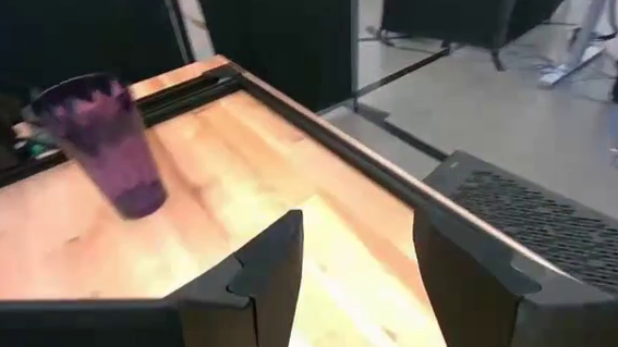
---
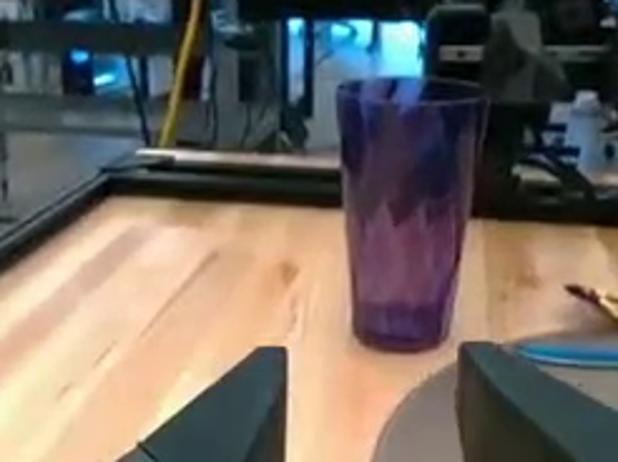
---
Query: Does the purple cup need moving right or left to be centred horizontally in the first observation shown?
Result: right
